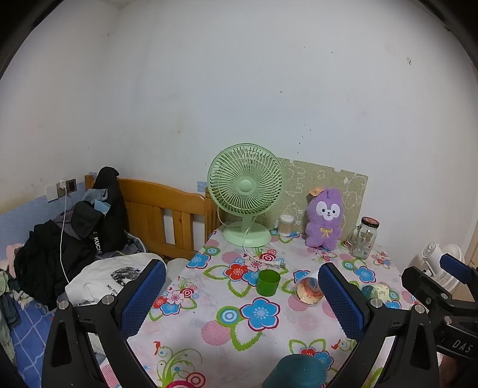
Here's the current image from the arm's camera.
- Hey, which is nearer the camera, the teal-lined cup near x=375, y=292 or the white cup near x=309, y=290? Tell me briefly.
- The teal-lined cup, it seems.
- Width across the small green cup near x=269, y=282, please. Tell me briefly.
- Maybe 1.9 in.
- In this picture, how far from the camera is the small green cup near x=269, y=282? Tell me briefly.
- Depth: 16.0 in.
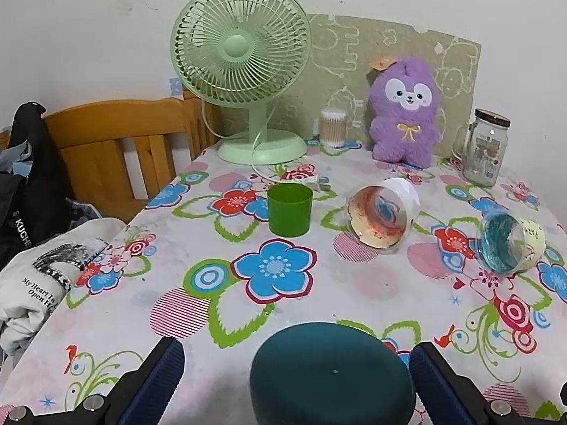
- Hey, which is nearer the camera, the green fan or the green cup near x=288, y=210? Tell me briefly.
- The green cup, it seems.
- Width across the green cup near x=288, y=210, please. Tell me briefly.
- Maybe 1.9 in.
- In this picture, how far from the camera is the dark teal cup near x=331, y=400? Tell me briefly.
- Depth: 3.6 in.
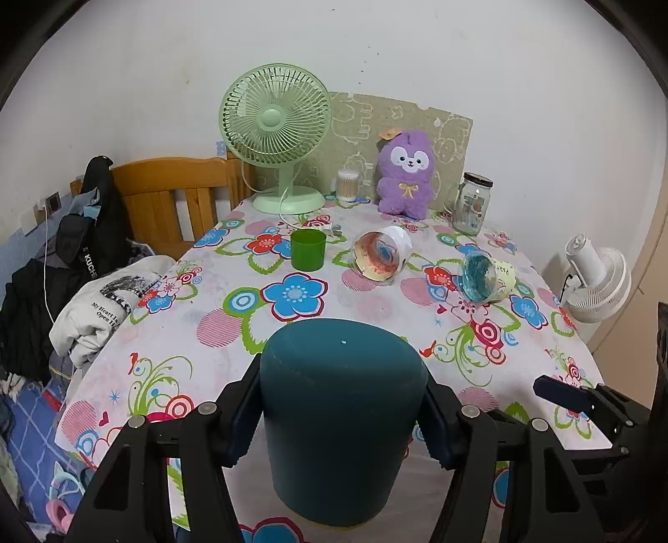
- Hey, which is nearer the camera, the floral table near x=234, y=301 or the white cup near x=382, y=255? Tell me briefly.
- The floral table, it seems.
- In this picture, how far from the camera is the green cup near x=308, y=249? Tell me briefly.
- Depth: 13.7 in.
